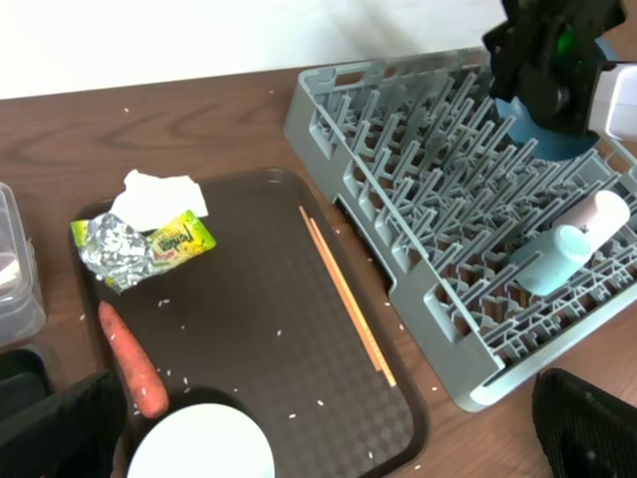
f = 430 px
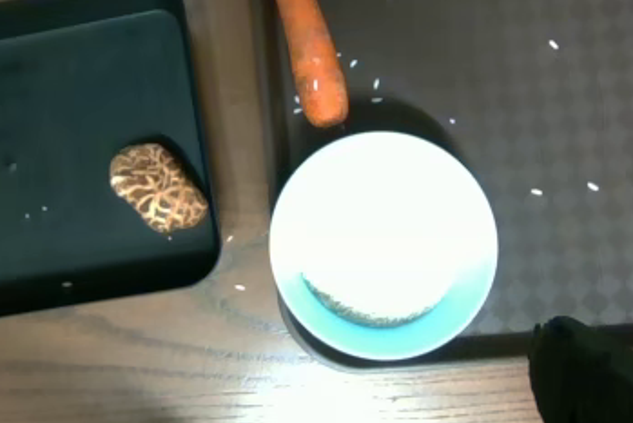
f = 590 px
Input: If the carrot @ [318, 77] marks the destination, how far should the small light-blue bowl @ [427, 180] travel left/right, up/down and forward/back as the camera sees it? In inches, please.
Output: 2.3 to the left, 2.3 up and 0.6 forward
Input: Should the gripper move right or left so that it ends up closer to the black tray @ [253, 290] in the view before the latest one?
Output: left
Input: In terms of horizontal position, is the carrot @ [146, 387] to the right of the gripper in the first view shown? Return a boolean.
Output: False
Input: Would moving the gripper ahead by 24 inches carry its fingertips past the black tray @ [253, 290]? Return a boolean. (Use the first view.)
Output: True
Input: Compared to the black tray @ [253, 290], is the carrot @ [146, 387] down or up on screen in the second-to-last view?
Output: down
